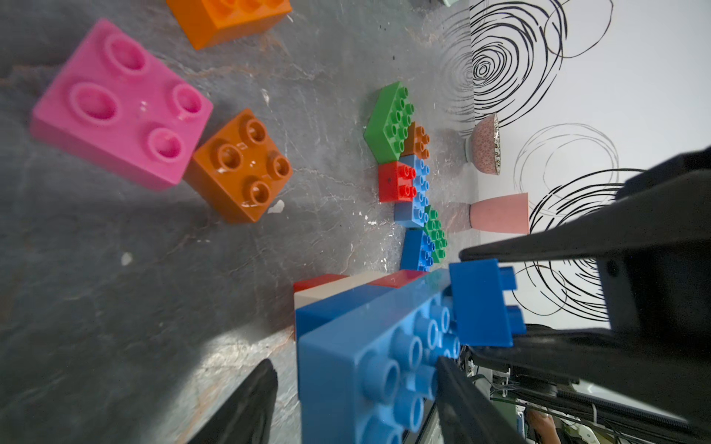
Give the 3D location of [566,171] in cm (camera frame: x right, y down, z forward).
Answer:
(49.8, -11.7, 57.8)

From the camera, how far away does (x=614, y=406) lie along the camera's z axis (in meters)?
0.56

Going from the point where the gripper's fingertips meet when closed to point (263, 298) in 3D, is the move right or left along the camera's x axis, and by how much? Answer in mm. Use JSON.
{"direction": "left", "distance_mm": 45}

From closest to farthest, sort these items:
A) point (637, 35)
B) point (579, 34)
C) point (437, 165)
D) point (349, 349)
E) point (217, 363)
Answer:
point (349, 349)
point (217, 363)
point (437, 165)
point (637, 35)
point (579, 34)

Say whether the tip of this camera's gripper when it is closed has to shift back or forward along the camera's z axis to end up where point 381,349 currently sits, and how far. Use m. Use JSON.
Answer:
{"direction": "back", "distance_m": 0.029}

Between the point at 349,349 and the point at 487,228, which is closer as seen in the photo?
the point at 349,349

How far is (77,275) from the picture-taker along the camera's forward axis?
0.242 feet

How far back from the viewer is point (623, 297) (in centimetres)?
11.7

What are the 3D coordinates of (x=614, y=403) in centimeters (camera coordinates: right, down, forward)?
(59.7, 38.1, 56.4)

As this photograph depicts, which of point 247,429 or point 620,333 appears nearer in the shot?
point 247,429

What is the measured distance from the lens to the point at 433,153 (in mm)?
355

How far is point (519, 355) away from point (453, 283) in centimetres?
3.4

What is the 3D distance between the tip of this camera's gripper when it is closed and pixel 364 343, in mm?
39

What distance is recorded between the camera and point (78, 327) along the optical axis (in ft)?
0.24

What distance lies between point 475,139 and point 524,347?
1.587 feet

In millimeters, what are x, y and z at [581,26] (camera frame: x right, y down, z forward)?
(503, -407, 543)

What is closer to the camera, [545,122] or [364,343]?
[364,343]

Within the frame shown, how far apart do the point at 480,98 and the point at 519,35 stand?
14.7 centimetres

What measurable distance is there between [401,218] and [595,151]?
593 millimetres

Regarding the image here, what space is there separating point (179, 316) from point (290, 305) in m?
0.05

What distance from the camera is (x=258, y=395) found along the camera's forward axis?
0.08m

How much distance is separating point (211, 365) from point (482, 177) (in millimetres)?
725

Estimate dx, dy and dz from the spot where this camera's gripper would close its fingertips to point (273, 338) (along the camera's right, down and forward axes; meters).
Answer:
(-0.041, 0.004, 0.033)

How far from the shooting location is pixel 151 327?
88 millimetres

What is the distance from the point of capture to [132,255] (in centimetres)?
8.4

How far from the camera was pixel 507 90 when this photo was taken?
633 mm

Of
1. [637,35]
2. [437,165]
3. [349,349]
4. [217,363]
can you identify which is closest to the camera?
[349,349]
